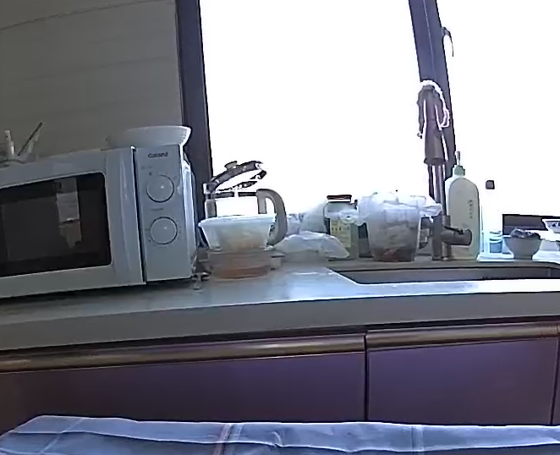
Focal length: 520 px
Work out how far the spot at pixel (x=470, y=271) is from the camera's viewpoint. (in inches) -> Approx. 47.2 inches
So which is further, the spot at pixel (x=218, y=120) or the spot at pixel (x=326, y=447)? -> The spot at pixel (x=218, y=120)
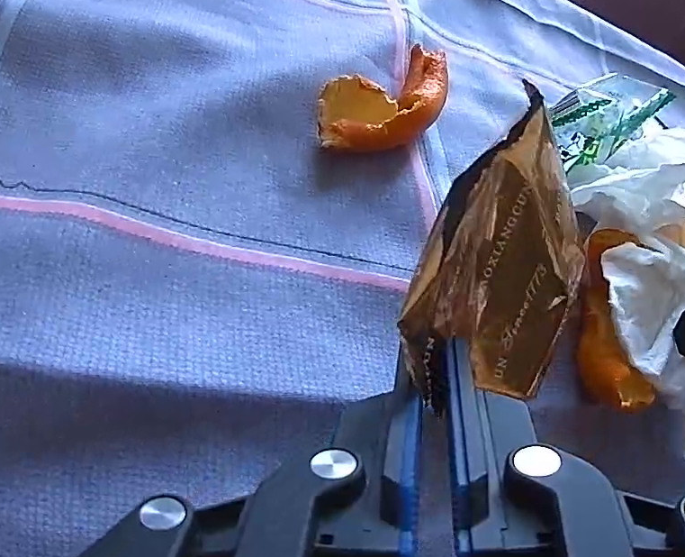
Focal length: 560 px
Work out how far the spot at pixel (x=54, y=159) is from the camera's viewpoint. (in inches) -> Approx. 5.2 inches
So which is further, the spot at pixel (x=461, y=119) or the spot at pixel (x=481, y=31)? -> The spot at pixel (x=481, y=31)
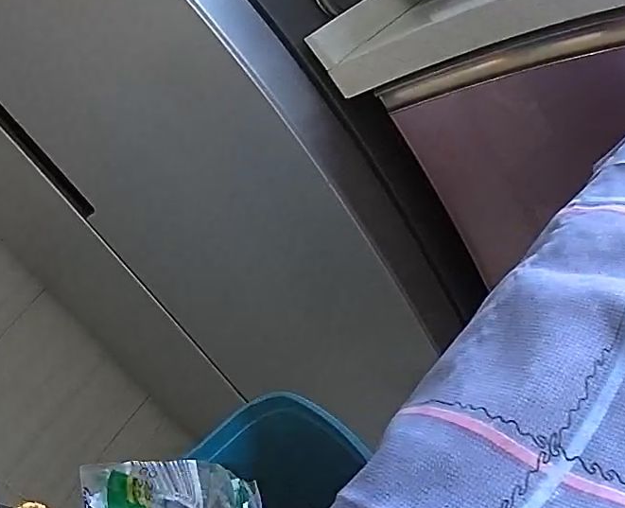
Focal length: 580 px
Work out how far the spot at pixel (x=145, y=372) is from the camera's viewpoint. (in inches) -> Approx. 52.2 inches
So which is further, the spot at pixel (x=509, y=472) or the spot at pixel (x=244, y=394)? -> The spot at pixel (x=244, y=394)
